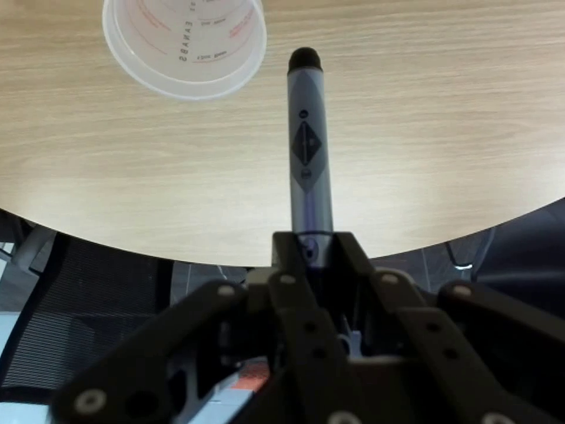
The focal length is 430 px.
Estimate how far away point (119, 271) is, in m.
1.28
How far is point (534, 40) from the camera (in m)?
0.35
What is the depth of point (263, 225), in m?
0.63
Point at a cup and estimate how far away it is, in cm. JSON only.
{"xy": [195, 83], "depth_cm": 28.2}
